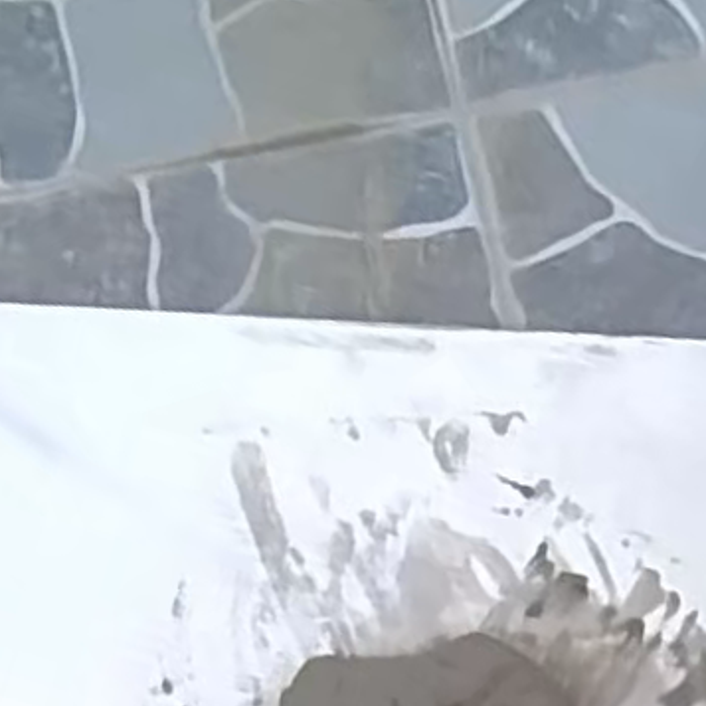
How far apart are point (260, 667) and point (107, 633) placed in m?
0.06

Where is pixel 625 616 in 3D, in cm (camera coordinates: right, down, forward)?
(11.0, 10.6, 51.0)

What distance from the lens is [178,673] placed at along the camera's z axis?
51.1 cm

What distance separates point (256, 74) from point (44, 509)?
214 mm

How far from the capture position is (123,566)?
0.52 meters

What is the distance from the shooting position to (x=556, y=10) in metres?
0.59

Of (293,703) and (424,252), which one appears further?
(424,252)

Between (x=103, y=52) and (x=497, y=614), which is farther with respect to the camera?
(x=103, y=52)

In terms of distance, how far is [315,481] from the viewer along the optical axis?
529mm

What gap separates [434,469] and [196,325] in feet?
0.38

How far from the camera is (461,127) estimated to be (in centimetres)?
57.5

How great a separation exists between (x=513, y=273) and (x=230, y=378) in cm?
13.1

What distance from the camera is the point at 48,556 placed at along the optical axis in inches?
20.52

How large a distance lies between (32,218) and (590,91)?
254 millimetres

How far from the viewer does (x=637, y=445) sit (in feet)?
1.73

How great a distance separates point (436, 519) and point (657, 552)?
92mm

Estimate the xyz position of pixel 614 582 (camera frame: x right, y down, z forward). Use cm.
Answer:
(10.6, 9.3, 51.4)

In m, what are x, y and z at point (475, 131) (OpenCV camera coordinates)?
(0.055, -0.099, 0.574)

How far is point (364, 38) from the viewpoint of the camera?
1.923ft

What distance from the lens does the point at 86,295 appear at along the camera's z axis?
55.5cm
